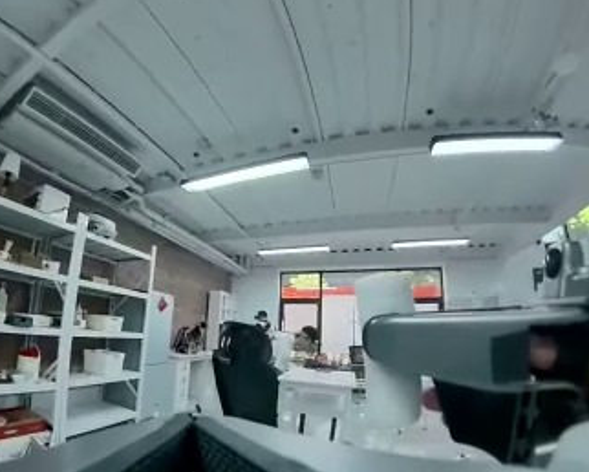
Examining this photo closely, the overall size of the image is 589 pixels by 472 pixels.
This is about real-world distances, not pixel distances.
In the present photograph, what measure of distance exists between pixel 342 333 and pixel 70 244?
4.889 m

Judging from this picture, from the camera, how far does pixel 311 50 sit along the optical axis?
1811 millimetres

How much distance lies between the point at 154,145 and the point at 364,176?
2.316 metres

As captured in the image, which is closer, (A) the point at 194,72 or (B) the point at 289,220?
(A) the point at 194,72

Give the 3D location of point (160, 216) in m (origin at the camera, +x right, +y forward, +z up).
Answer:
(-1.670, 3.232, 0.286)

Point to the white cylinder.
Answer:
(385, 295)

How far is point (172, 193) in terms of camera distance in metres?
3.424

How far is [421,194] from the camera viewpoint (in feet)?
12.296

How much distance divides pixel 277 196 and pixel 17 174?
2.971m

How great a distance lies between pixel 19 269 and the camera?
118.7cm

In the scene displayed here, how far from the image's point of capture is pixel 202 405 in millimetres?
3229

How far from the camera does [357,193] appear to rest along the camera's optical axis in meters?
3.728

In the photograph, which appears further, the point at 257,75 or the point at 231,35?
the point at 257,75

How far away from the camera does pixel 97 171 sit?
7.100 feet

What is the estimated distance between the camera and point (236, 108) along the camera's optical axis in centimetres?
224.1

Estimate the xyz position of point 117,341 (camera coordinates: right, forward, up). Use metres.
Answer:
(-1.880, 2.441, -1.163)

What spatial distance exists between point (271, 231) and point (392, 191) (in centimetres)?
191.6

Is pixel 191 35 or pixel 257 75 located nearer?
pixel 191 35
